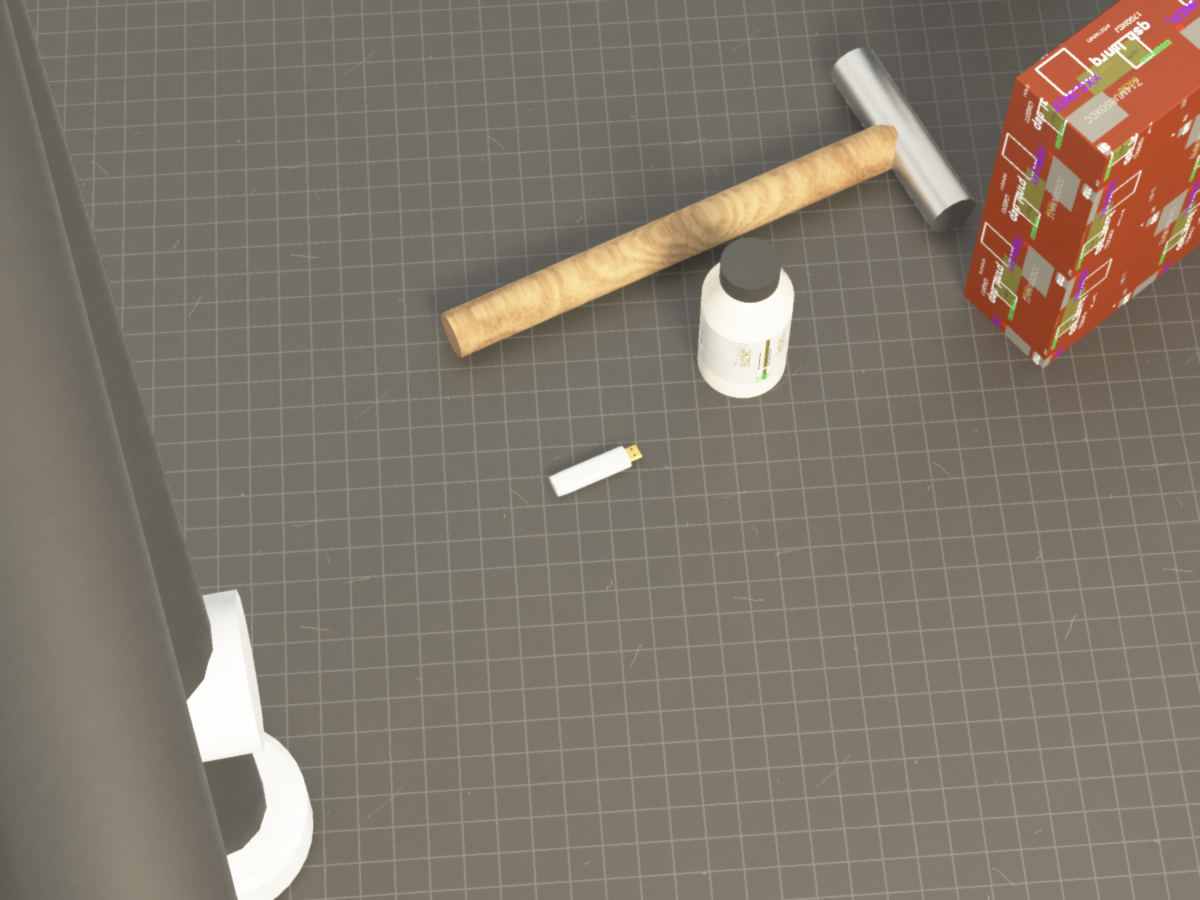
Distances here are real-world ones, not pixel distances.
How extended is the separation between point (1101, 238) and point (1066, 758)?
0.25 metres

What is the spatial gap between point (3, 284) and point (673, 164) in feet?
2.86

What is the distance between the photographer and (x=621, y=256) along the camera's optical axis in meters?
1.35

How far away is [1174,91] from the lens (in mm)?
1191

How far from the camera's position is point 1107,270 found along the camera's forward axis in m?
1.30

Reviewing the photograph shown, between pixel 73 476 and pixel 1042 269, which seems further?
pixel 1042 269

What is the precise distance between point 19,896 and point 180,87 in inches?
36.99

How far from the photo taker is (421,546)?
4.280ft

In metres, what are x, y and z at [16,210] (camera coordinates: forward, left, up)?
(0.570, 0.128, 0.053)

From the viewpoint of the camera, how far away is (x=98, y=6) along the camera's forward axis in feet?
4.78

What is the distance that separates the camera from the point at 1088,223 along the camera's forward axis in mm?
1225

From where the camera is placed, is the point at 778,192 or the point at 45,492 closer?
the point at 45,492

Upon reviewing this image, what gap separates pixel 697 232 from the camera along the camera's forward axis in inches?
53.62

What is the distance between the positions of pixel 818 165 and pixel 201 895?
88.4cm

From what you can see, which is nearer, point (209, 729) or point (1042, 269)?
point (209, 729)

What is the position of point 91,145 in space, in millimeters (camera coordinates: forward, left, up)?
(1415, 277, 166)

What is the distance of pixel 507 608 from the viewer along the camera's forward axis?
128.9 cm
